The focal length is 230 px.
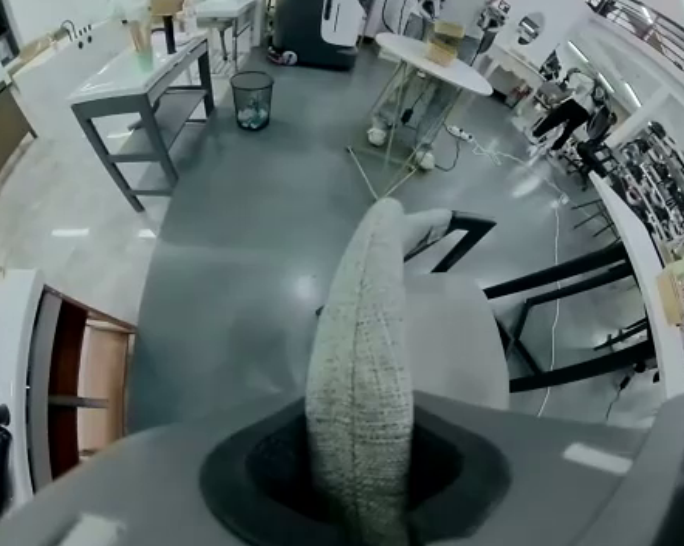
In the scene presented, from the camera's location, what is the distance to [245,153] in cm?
109.9

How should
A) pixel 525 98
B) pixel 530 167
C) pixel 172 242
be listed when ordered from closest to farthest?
pixel 172 242
pixel 530 167
pixel 525 98

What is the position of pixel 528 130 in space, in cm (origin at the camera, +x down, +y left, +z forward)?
(-206.2, -265.9, 249.4)

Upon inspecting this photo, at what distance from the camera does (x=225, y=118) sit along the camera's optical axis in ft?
3.896

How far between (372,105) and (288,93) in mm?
633

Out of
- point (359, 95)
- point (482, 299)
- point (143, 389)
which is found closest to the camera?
point (482, 299)

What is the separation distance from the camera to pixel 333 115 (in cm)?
139.8

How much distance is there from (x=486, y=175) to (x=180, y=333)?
7.051 feet

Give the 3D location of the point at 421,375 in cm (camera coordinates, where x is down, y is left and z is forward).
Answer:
(20.5, -15.9, 43.1)

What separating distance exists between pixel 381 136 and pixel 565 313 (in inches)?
68.64

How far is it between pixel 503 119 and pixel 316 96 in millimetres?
2617

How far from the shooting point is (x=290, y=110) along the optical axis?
4.350 feet

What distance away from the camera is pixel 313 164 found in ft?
3.825

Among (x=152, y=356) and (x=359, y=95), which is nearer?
(x=152, y=356)

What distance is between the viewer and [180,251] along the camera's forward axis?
2.734ft

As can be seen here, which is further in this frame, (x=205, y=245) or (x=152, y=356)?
(x=205, y=245)

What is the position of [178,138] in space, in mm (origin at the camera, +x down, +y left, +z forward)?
(-794, 966, 1111)

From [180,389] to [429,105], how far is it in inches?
66.26

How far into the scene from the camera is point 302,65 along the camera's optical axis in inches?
64.72

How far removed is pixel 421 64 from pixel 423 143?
710mm

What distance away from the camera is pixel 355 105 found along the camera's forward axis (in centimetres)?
151.7

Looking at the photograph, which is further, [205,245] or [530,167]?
[530,167]

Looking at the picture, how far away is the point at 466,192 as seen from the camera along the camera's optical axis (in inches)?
55.29
